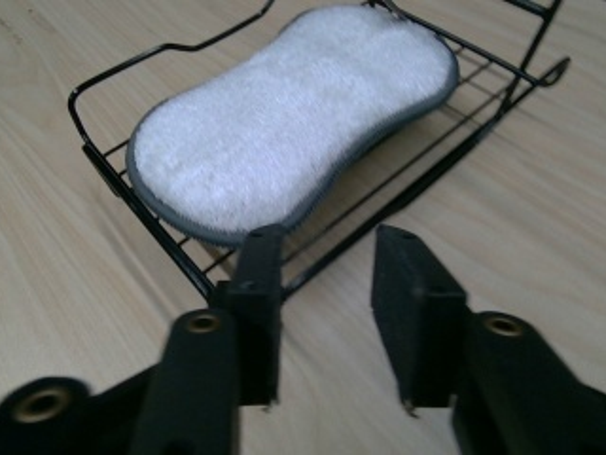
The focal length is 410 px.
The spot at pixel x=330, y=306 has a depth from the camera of 18.6 cm.
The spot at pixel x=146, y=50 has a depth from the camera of 29.8 cm.
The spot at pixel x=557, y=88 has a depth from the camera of 25.8 cm.
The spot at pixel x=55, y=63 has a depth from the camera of 29.5 cm.
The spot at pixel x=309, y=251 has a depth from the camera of 20.1 cm.
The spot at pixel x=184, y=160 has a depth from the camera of 16.5 cm.
